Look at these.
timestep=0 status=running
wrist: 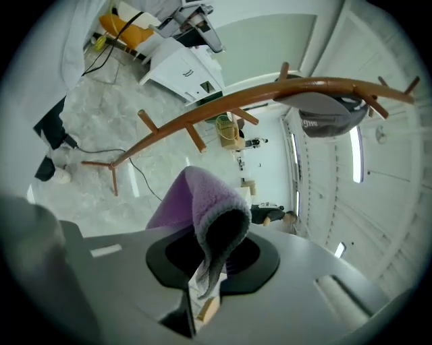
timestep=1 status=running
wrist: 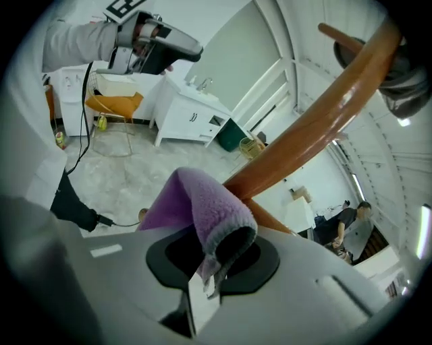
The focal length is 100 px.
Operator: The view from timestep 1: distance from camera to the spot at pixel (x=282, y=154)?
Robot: The camera is 0.07 m from the spot at pixel (x=282, y=154).
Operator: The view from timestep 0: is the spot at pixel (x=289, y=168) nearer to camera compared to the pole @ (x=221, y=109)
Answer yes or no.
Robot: No.
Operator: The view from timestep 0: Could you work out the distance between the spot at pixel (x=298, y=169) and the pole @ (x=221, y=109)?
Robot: Estimated: 4.70 m.
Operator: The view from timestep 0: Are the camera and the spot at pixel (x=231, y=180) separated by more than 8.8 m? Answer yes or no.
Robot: No.
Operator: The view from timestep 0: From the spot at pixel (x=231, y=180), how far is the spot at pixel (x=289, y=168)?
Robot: It's about 2.86 m.
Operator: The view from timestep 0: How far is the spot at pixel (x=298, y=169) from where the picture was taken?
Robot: Maybe 3.49 m.
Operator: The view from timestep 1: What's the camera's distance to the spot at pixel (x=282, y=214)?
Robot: Around 2.15 m.
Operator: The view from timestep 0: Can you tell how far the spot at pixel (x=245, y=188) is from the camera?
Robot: It's roughly 3.37 m from the lens.
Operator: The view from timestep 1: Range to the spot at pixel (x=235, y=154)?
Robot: Looks like 2.52 m.
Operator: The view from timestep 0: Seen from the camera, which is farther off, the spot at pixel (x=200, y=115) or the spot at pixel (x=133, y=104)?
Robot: Looks like the spot at pixel (x=133, y=104).
